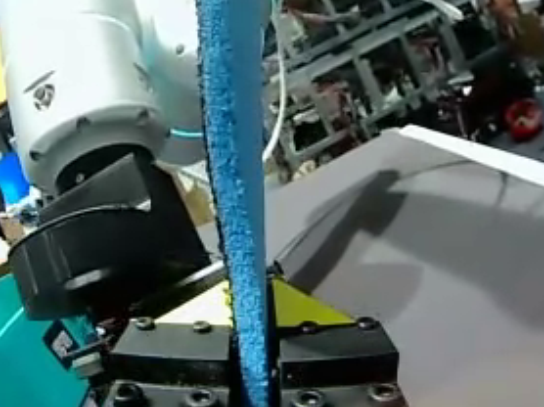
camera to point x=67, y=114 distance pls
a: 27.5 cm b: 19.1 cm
b
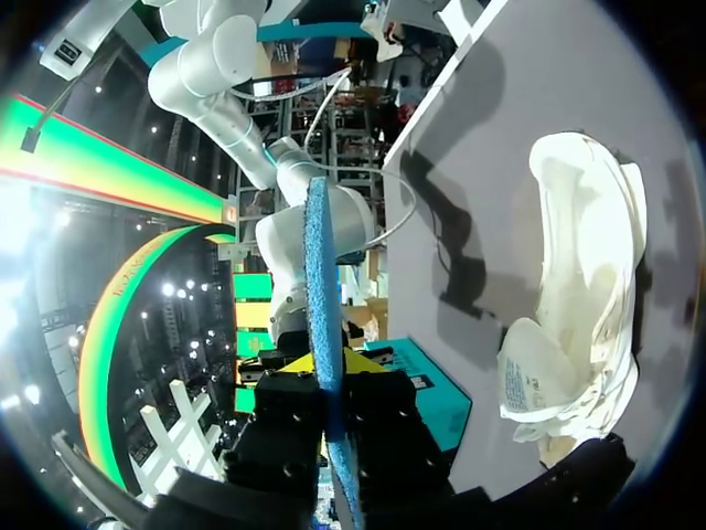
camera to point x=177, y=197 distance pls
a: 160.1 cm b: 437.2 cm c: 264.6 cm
b
